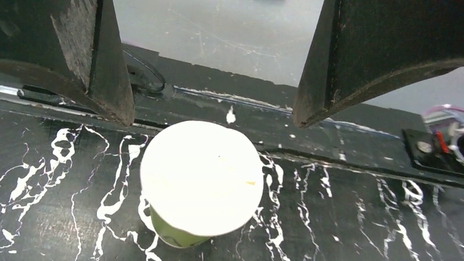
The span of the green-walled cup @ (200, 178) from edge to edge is 3.4 in.
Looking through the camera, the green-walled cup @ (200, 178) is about 7.6 in away.
